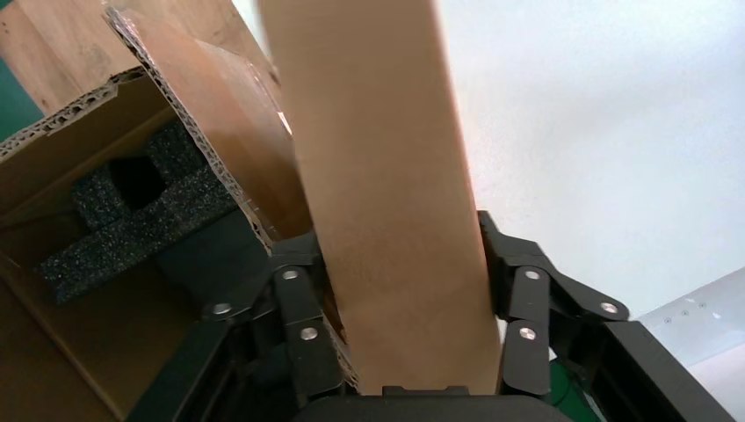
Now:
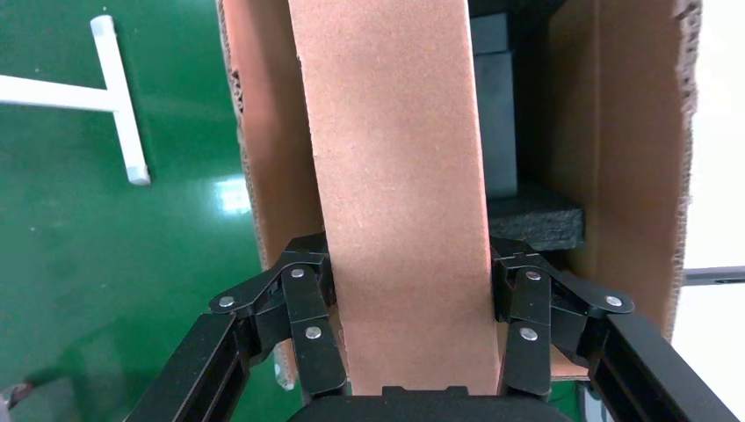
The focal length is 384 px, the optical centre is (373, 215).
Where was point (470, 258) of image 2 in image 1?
moved
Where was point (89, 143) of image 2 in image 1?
out of view
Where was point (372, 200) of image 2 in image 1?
moved
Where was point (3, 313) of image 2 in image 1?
out of view
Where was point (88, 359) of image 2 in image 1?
out of view
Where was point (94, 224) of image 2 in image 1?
out of view
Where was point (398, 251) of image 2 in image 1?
moved
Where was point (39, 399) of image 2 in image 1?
out of view
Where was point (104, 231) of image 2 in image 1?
out of view
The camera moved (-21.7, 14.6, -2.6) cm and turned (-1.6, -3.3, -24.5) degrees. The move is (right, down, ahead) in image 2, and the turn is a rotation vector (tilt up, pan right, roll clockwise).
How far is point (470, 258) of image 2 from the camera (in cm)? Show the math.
In image 1: it moved, so can't triangulate
Estimated depth ≈ 13.4 cm
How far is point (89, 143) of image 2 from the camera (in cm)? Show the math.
In image 1: out of view, so can't triangulate
Estimated depth ≈ 118.9 cm
